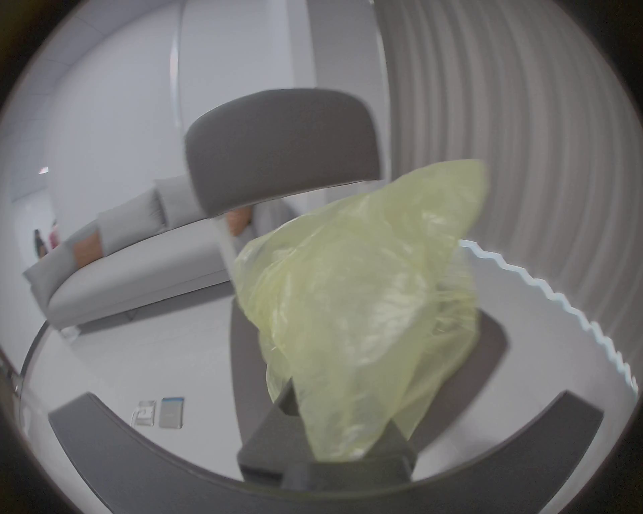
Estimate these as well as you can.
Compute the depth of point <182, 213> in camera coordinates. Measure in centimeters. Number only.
103.0

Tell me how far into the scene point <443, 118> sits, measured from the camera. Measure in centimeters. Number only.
100.0

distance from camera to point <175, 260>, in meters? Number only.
0.745

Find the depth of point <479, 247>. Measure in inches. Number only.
43.4

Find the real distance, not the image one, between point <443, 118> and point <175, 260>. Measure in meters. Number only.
2.137

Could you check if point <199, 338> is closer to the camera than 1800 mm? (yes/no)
Yes

